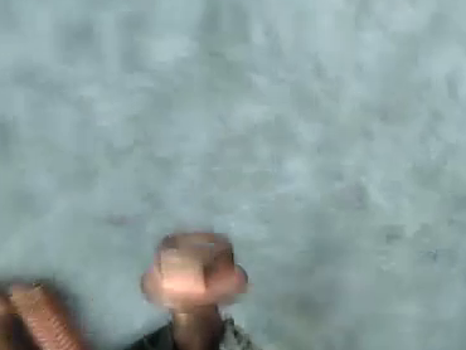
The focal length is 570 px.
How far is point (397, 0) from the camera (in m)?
0.121
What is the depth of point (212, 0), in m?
0.124
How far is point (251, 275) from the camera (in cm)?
14.5
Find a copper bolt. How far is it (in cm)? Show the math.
Pixel: (39, 306)
Endpoints: (34, 340), (70, 319)
Span in pixels = √((70 - 34)² + (340 - 319)²) = 42 px
Actual span ≈ 1.0 cm
Depth = focal length · actual span / span in pixels = 570 · 1.0 / 42 = 13.6 cm
